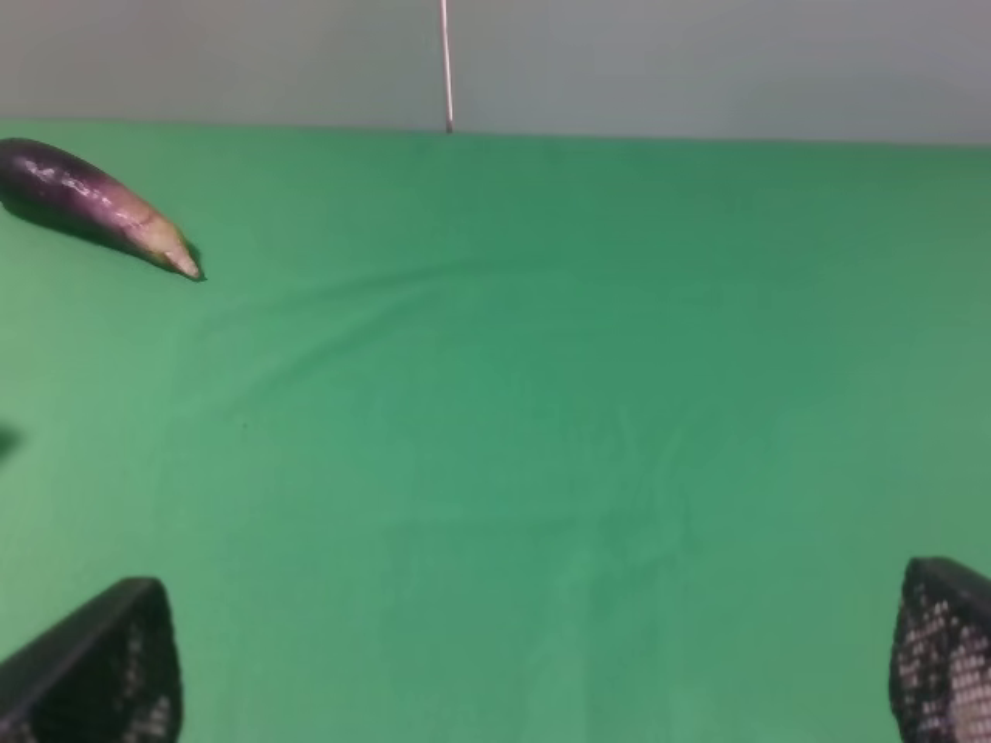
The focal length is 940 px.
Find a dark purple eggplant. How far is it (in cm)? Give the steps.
Location: (50, 186)
Endpoints: (90, 237), (111, 177)
Span in pixels = sqrt((111 - 90)^2 + (237 - 177)^2) = 64 px
Real span ≈ 3.8 cm
Distance = focal length * real span / span in pixels = 940 * 3.8 / 64 = 55.8 cm
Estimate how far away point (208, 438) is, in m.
0.476
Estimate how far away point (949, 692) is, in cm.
10.2
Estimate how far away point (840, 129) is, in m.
0.665
